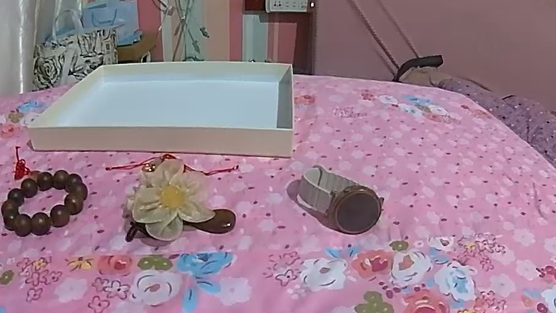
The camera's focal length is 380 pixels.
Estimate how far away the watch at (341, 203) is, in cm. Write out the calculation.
True size ≈ 7.4 cm
Edge pixels: (299, 185), (378, 219)
Size in pixels = √((378 − 299)² + (219 − 185)²) = 86 px
Distance = focal length × true size ÷ size in pixels = 380 × 7.4 ÷ 86 = 32.7 cm
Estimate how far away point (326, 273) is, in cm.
27.5
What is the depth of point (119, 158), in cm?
40.3
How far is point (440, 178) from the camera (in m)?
0.379
